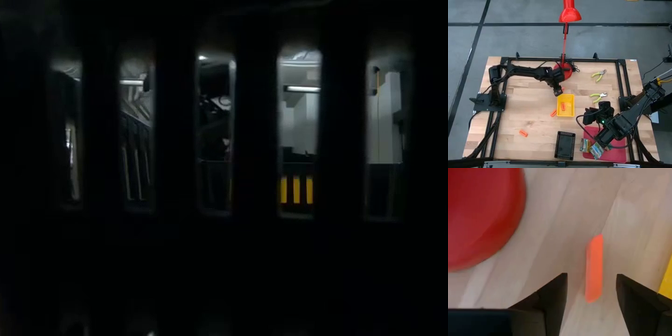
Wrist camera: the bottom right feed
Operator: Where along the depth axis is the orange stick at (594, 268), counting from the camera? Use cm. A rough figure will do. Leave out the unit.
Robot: 14
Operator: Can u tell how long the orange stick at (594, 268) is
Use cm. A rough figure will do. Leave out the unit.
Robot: 6
